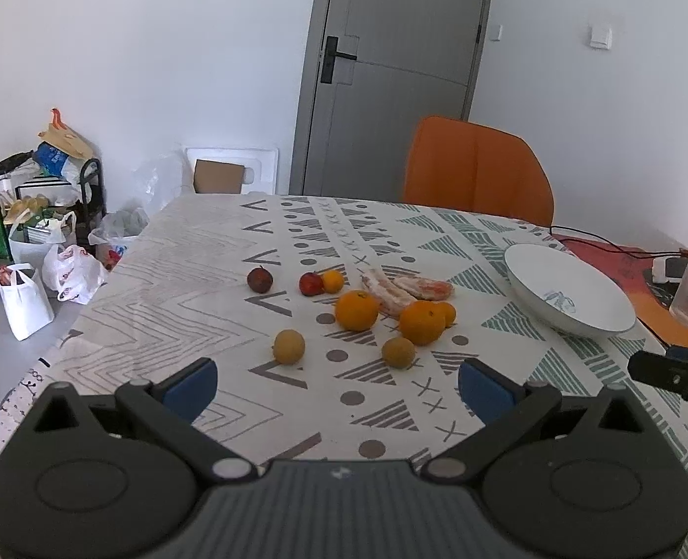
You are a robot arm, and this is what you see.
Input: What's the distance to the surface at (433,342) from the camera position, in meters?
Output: The surface at (433,342) has a depth from the camera of 0.333 meters.
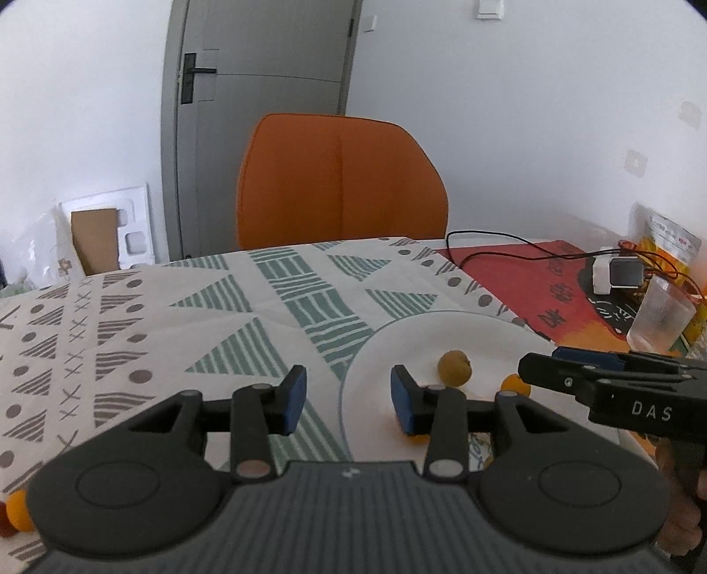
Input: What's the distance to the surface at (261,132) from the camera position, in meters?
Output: The surface at (261,132) has a depth from the camera of 0.528 meters.
